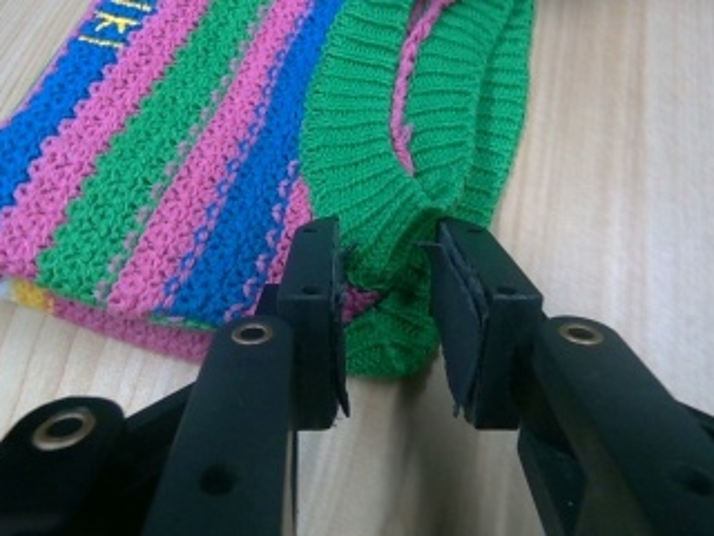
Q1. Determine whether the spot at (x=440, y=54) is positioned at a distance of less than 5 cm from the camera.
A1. no

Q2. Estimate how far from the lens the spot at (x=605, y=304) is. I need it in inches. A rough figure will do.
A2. The depth is 4 in.

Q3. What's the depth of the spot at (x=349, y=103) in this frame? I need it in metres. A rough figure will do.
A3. About 0.13 m from the camera.

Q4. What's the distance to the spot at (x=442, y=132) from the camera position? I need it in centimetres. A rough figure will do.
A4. Roughly 12 cm.

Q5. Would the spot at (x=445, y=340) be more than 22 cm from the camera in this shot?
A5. no

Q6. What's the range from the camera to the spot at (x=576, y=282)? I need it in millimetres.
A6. I'd say 111 mm.

